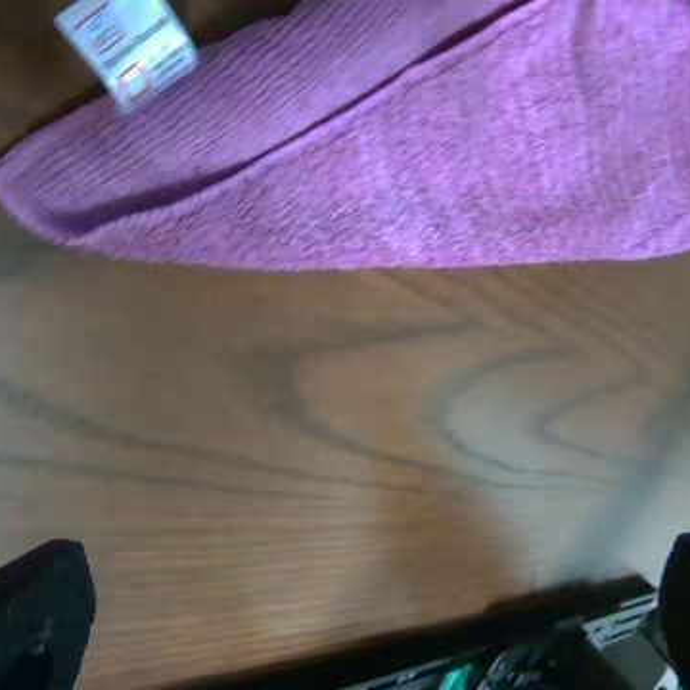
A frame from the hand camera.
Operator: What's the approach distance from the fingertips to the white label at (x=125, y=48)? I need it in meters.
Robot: Close to 0.070 m.
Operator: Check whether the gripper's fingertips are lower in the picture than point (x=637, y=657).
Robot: No.
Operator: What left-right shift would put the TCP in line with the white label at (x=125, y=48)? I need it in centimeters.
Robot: Close to 4.9 cm to the left.
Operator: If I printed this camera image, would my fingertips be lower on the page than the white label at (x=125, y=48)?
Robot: Yes.
